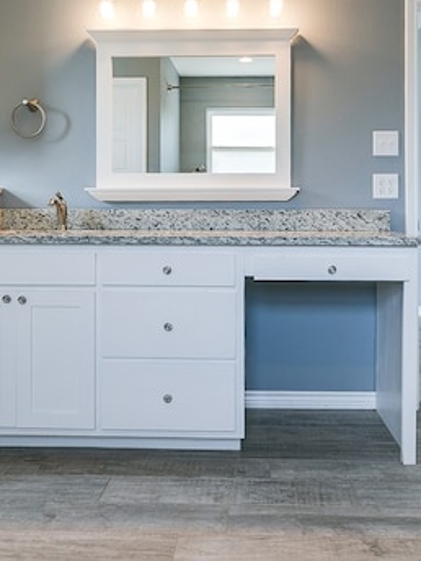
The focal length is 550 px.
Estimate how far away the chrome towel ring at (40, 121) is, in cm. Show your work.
Edges: (29, 98), (29, 139)
Physical size ≈ 19.7 cm
Size in pixels = 139 - 98 = 41 px
Distance from the camera = focal length × physical size / size in pixels = 550 × 19.7 / 41 = 264.3 cm
